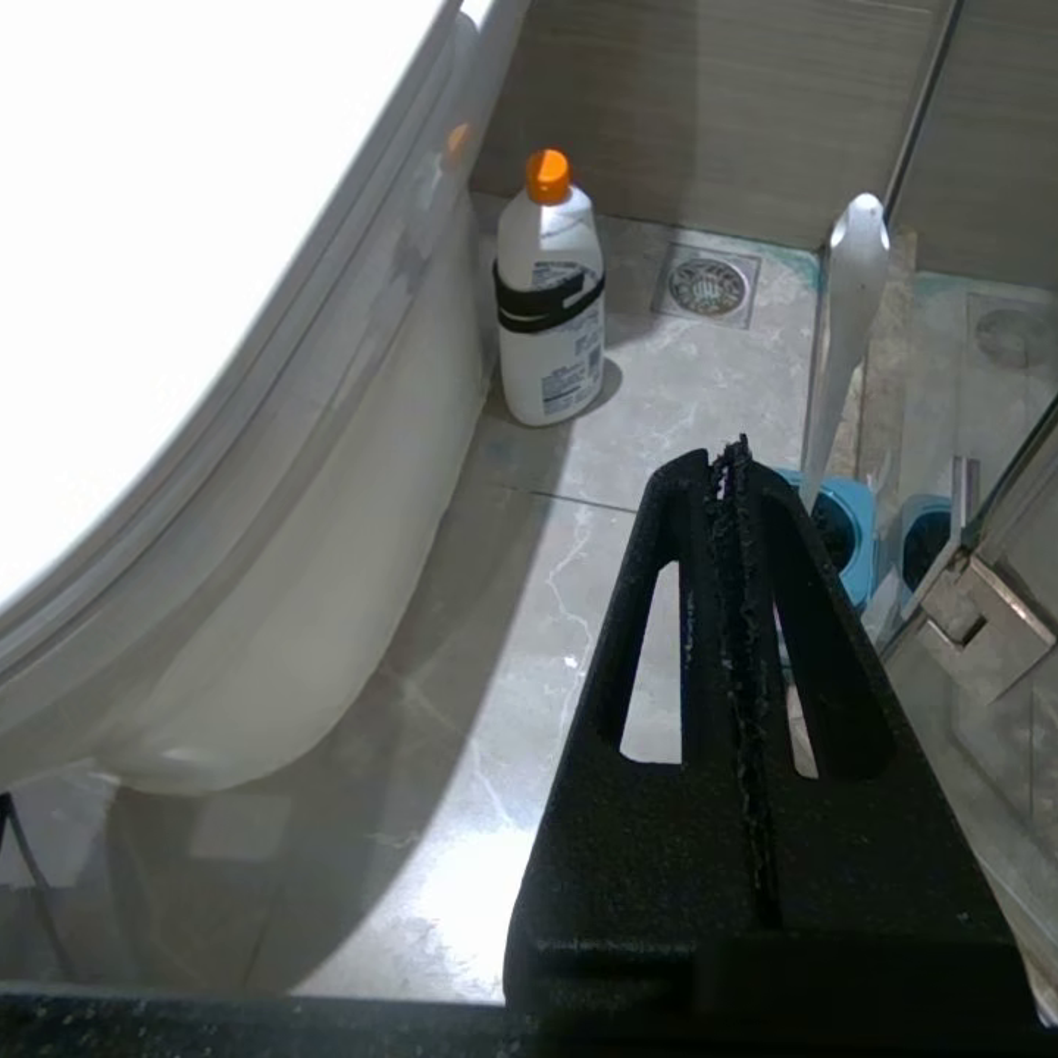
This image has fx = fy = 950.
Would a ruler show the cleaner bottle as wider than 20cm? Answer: no
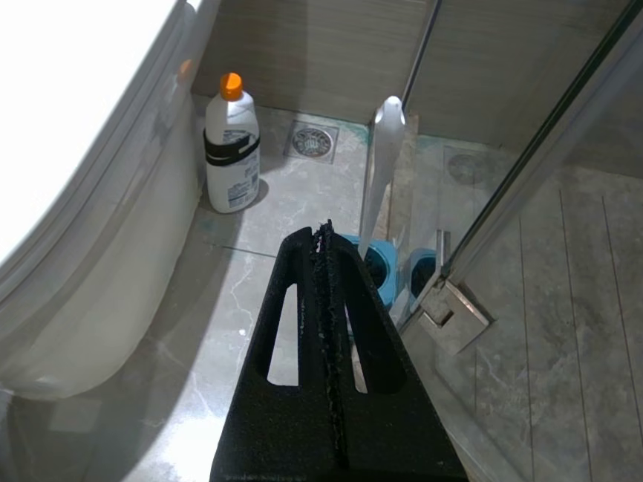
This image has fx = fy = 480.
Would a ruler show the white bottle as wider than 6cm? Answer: yes
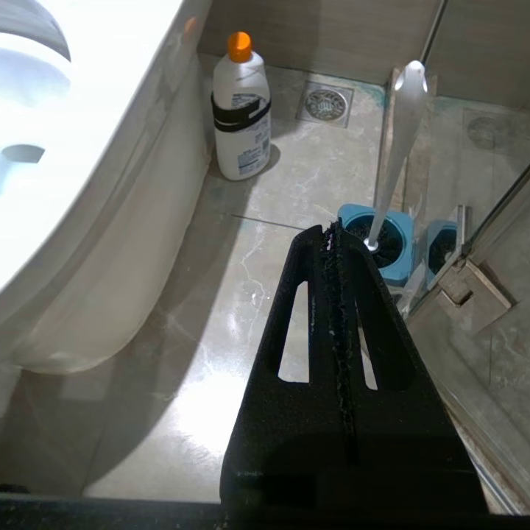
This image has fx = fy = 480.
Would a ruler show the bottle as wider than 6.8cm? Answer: yes
